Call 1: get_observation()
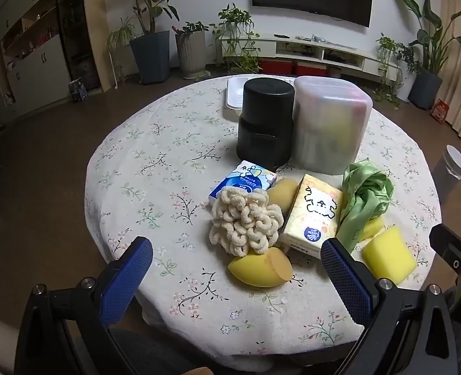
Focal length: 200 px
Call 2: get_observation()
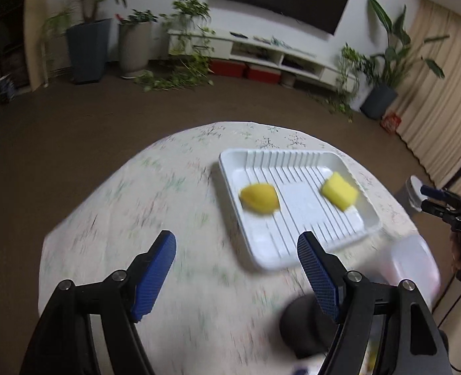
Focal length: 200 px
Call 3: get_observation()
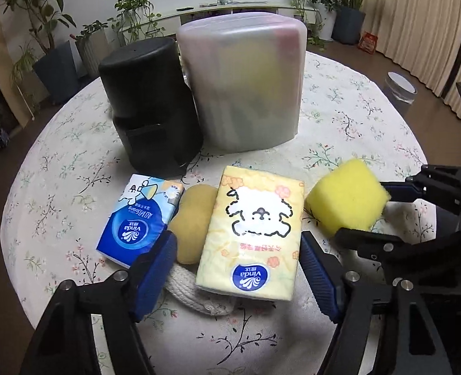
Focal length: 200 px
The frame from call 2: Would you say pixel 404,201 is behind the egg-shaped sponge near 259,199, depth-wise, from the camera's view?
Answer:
Yes
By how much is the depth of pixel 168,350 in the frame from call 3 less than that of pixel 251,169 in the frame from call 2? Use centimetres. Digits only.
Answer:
24.6
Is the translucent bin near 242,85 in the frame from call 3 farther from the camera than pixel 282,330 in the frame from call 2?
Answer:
No
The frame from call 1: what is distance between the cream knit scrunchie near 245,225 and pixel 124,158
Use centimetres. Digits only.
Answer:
25.6
